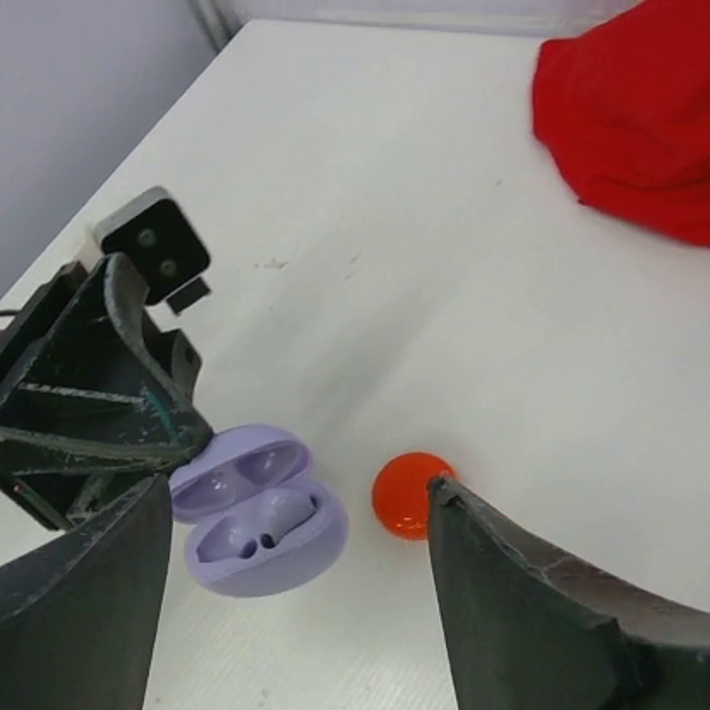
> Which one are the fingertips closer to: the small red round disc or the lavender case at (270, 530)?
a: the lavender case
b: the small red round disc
a
